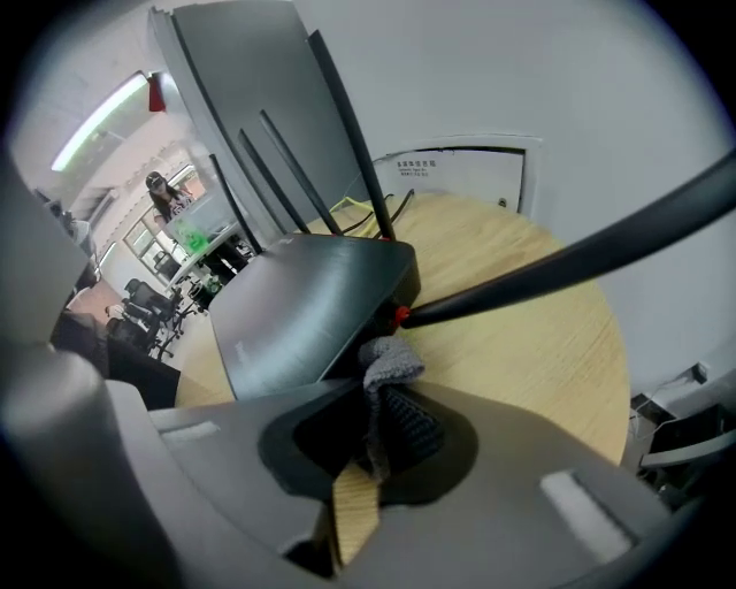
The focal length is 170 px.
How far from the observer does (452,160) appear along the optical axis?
235 millimetres

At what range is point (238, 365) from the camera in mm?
106

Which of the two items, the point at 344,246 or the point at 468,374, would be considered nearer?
the point at 468,374

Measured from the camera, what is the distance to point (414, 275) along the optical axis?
0.13 meters

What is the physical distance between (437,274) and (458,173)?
0.21 m

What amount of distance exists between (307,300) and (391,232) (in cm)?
9.9

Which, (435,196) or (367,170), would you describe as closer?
(367,170)

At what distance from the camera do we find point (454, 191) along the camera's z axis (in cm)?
27.1

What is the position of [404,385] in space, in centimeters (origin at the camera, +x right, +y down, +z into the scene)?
(1.9, 5.3, 8.8)

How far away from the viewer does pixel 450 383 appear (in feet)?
0.32

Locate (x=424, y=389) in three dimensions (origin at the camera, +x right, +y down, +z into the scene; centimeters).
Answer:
(3.0, 5.4, 8.5)

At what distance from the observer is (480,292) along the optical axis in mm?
64

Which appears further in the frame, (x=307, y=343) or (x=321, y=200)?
(x=321, y=200)

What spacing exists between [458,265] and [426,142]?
0.27 meters

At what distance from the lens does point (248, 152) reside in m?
0.18

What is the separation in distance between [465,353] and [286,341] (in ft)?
0.40

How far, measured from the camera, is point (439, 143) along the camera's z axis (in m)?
0.24

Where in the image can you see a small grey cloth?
(391,364)
